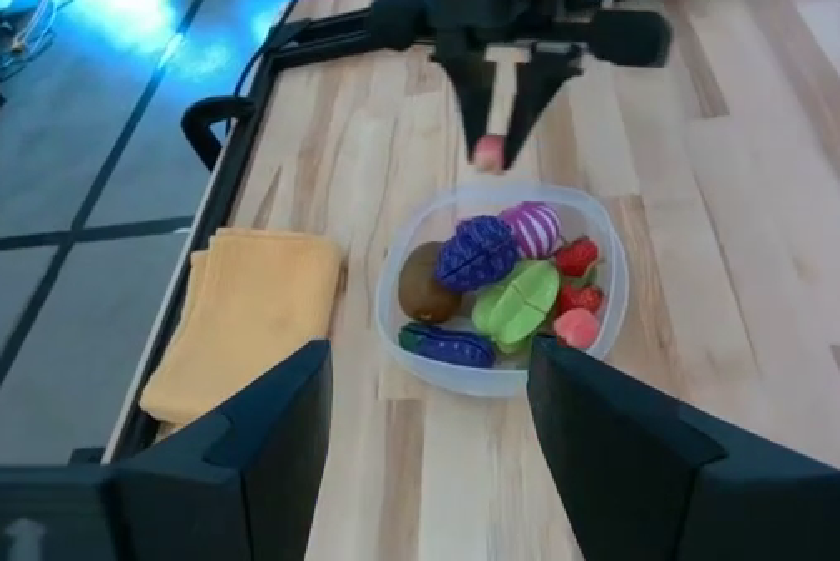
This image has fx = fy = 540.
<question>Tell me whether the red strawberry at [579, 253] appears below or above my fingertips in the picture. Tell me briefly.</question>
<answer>In the picture, the red strawberry at [579, 253] is above the fingertips.</answer>
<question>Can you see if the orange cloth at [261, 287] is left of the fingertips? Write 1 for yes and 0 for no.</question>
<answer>1</answer>
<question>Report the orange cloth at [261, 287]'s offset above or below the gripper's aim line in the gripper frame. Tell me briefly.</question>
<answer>Go 0.122 m down.</answer>
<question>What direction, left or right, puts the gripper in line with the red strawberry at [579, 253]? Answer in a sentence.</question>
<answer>Relative to the end effector, the red strawberry at [579, 253] falls on the right.</answer>
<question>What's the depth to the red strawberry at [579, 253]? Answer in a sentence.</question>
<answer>Measured from the camera, the red strawberry at [579, 253] is 0.394 m away.</answer>
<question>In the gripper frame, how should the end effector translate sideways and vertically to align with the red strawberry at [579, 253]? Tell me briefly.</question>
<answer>Go 0.138 m to the right and 0.070 m down.</answer>
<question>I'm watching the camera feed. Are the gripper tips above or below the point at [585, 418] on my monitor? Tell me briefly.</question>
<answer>The gripper tips appear above the point at [585, 418] in the image.</answer>
